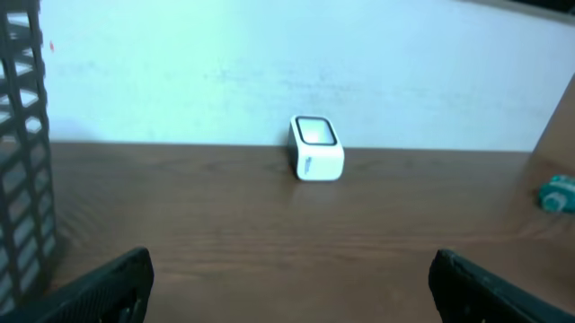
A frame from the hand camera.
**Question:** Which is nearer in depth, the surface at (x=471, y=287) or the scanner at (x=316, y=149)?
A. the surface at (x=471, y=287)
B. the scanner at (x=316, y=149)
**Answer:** A.

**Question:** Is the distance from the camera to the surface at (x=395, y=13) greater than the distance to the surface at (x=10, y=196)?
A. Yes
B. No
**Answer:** A.

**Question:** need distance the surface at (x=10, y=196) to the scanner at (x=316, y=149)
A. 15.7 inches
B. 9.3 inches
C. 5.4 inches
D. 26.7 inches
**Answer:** A.

